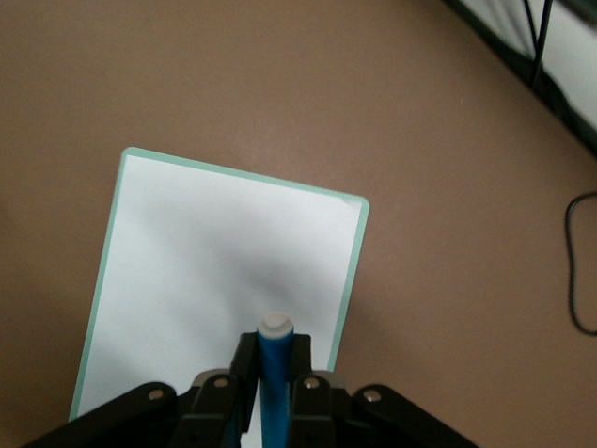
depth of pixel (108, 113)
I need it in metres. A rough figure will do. 0.32 m
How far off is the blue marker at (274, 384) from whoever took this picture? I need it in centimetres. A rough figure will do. 15 cm
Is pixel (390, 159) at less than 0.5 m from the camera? Yep
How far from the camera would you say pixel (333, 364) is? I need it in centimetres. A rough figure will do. 33 cm
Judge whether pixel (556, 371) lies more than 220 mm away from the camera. Yep
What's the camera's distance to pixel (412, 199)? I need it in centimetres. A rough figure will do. 33 cm
